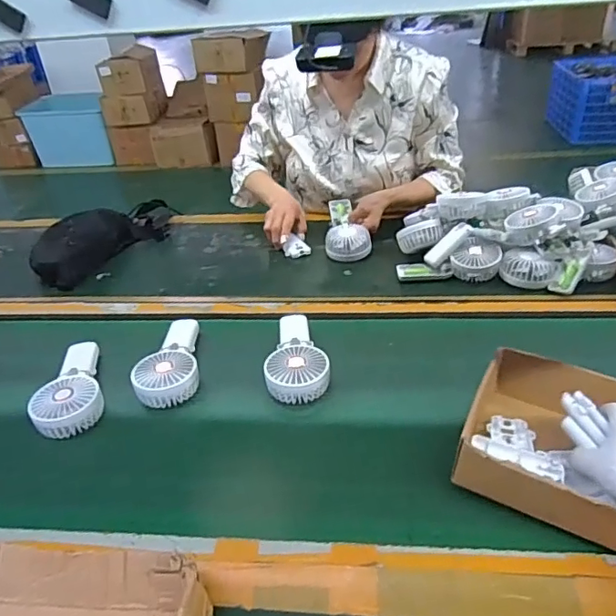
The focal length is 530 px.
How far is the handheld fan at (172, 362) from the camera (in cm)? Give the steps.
Edges: (172, 321), (172, 407)
True span ≈ 12.7 cm
Span in the image = 407 - 321 = 86 px
Depth = focal length · true span / span in the image = 530 · 12.7 / 86 = 78.3 cm
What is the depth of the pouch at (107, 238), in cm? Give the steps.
Edges: (34, 274), (166, 202)
True span ≈ 31.5 cm
Span in the image = √((166 - 34)² + (274 - 202)²) = 150 px
Depth = focal length · true span / span in the image = 530 · 31.5 / 150 = 111.3 cm
